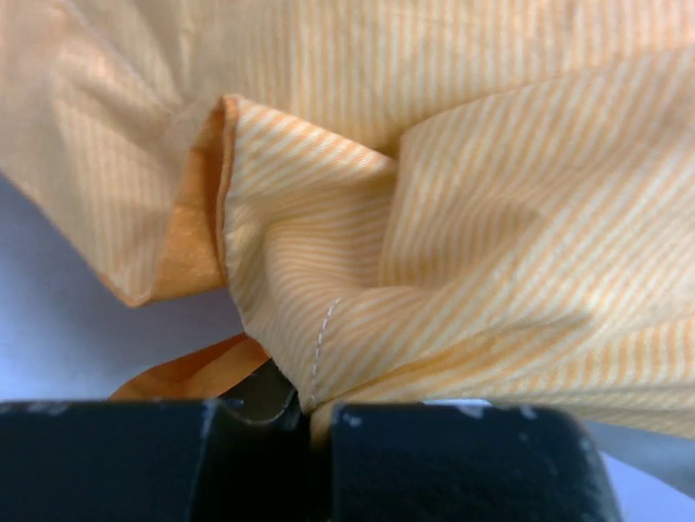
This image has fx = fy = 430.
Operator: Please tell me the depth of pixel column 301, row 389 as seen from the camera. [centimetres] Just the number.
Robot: 7.9
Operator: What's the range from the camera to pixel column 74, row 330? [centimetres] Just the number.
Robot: 21.4
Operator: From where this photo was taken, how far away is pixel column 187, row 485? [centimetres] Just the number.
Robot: 3.0
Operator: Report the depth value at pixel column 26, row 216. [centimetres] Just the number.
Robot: 20.3
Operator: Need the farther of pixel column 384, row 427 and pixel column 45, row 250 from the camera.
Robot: pixel column 45, row 250
